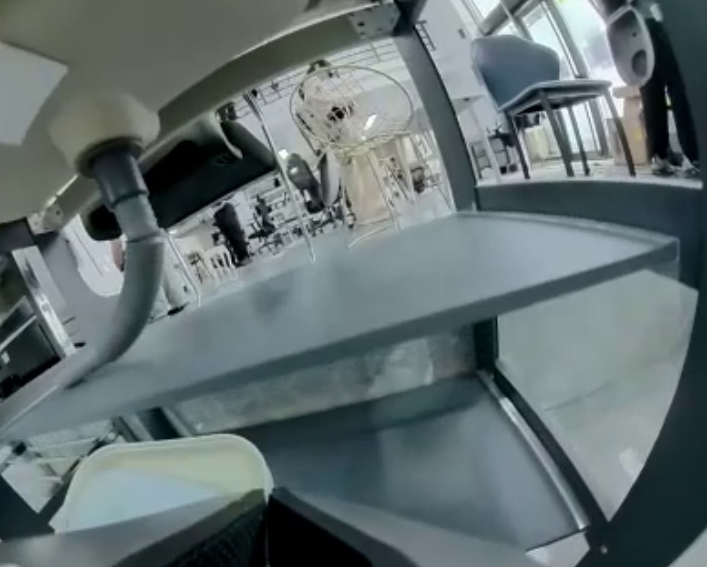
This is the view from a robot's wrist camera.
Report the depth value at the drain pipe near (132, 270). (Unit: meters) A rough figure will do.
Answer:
0.18
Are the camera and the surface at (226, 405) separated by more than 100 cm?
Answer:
Nope.
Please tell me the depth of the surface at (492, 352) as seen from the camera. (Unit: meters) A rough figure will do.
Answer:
0.41
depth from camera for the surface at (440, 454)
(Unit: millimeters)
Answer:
307
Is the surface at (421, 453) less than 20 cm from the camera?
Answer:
Nope.
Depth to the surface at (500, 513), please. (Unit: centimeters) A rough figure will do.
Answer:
22
